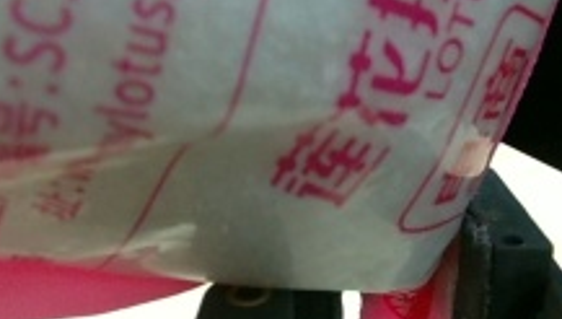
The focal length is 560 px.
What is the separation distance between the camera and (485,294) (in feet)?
0.24

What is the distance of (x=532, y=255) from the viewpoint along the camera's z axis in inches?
2.73

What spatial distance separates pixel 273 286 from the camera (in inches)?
2.75

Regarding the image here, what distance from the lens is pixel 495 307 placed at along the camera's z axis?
7.3cm

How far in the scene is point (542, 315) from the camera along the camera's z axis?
7.1 centimetres
